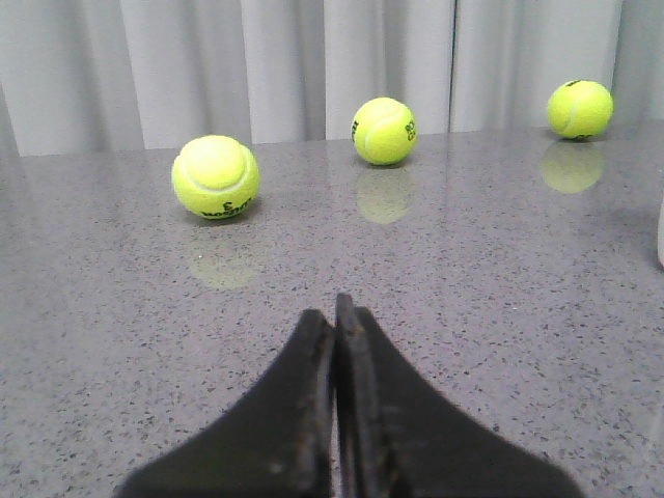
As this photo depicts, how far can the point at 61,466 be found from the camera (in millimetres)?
203

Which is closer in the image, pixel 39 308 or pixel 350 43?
pixel 39 308

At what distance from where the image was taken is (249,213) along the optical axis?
44.2 centimetres

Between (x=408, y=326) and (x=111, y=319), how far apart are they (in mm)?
172

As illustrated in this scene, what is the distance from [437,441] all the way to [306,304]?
240mm

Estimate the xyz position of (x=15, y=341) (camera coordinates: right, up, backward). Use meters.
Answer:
(-0.177, -0.064, -0.286)

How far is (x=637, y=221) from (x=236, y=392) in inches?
12.27

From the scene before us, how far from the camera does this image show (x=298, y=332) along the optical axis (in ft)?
0.339

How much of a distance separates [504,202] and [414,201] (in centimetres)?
7.5

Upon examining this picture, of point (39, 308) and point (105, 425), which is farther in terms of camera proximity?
point (39, 308)

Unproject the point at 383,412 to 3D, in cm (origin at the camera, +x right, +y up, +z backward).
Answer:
(0.7, -2.6, -7.2)

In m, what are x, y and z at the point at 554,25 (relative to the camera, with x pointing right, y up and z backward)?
(0.271, 0.245, -0.628)

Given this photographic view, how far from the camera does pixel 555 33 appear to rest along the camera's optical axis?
0.632 meters

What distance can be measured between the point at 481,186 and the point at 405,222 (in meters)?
0.107

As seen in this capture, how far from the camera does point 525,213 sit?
0.404m

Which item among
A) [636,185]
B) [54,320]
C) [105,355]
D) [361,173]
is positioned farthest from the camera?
[361,173]

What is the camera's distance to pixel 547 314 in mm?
276

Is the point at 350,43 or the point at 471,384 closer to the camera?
the point at 471,384

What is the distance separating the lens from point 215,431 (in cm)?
6.6

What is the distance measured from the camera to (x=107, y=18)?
605 millimetres

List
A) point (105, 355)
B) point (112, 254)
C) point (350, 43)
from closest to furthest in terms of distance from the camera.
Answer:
point (105, 355) < point (112, 254) < point (350, 43)

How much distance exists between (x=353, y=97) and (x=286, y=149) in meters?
0.109

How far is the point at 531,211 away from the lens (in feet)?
1.337
